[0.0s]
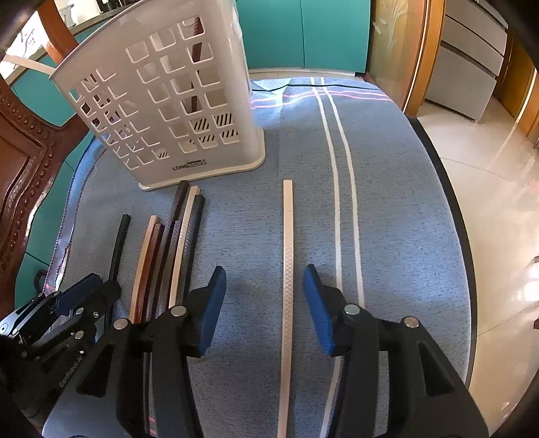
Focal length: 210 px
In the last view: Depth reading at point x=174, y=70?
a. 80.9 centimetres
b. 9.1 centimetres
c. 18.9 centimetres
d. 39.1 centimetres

b

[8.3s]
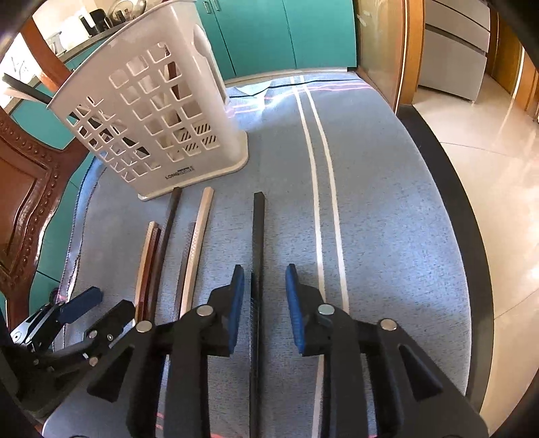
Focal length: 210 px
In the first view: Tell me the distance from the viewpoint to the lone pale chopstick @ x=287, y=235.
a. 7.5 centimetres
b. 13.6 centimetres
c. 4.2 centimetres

b

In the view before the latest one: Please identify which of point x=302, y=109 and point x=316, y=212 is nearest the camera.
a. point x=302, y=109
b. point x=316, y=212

b

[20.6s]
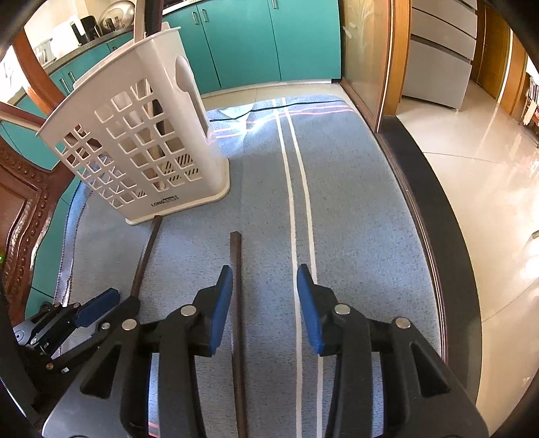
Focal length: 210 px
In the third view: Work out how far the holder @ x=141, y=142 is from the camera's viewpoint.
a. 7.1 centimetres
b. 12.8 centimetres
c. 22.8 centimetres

b

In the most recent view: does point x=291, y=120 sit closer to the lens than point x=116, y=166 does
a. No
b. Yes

a

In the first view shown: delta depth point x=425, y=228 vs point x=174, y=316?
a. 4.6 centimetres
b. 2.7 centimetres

a

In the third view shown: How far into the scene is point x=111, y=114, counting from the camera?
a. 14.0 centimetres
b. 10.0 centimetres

b

